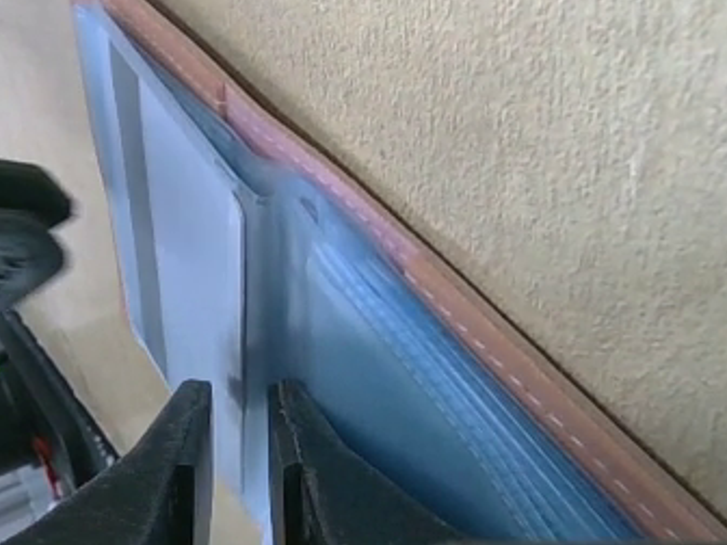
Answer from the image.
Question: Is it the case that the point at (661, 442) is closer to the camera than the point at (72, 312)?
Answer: Yes.

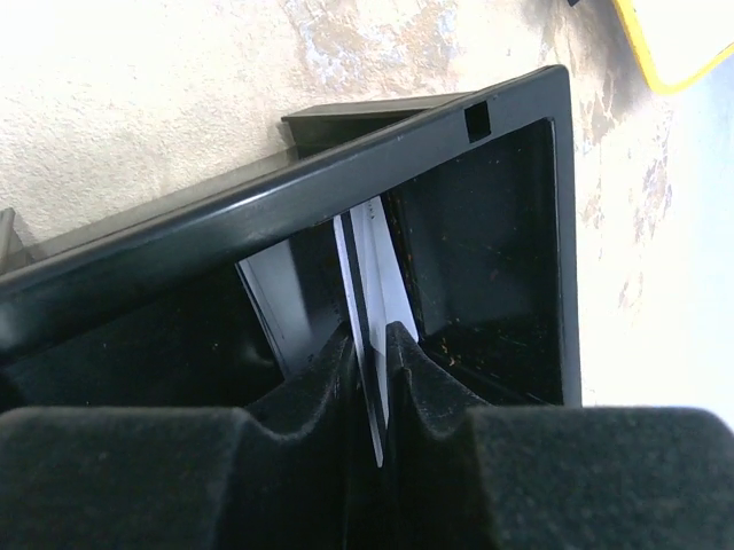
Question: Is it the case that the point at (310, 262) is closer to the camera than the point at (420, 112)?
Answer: No.

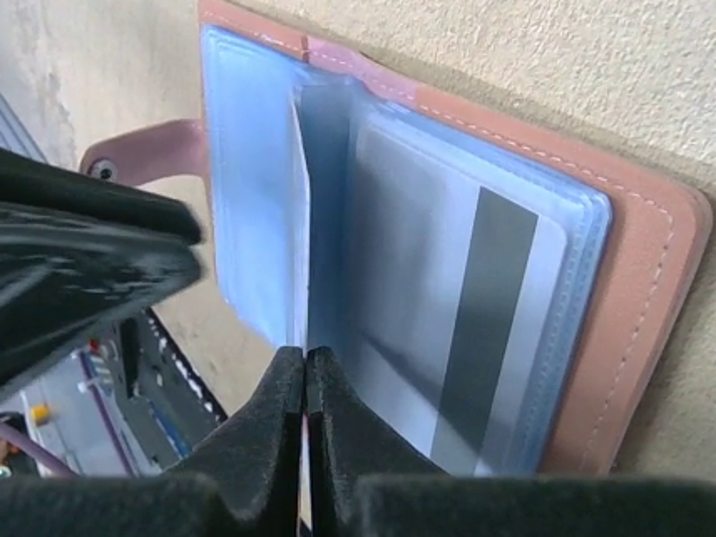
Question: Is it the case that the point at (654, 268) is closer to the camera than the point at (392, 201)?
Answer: Yes.

